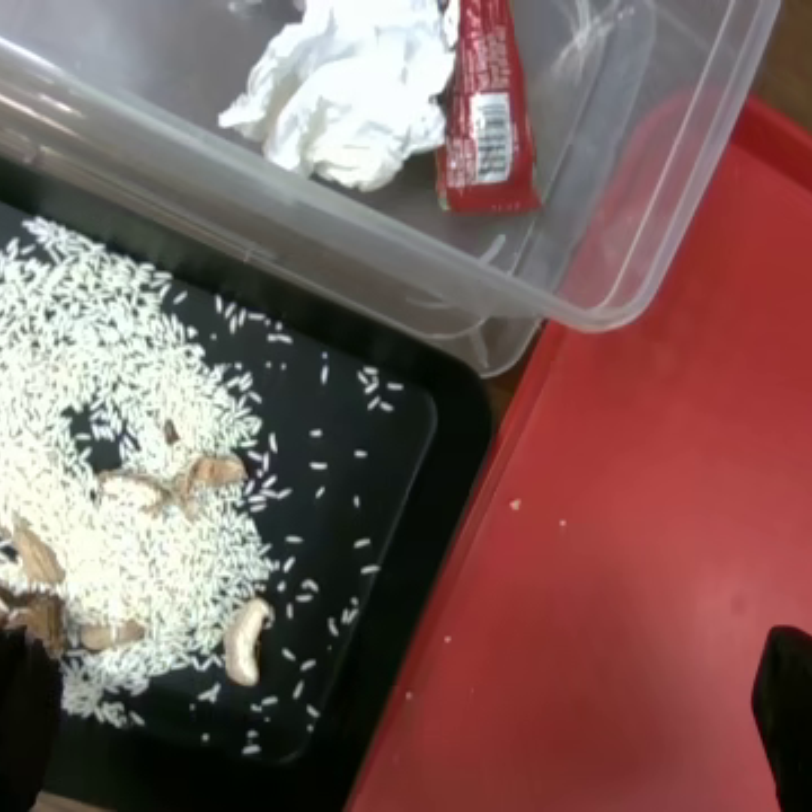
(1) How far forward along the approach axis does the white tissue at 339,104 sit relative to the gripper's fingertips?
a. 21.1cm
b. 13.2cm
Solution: a
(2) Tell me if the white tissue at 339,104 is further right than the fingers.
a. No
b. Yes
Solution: a
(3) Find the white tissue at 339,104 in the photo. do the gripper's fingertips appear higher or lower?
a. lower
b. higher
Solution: a
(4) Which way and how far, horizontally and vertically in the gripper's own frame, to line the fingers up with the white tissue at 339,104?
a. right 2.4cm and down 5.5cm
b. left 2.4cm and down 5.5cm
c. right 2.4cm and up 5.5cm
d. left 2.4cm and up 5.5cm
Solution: d
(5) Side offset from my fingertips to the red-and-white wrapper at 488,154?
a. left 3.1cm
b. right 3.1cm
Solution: b
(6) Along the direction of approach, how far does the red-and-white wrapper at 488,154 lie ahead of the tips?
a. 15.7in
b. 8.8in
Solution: b
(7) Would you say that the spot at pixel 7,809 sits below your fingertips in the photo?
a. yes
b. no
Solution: a
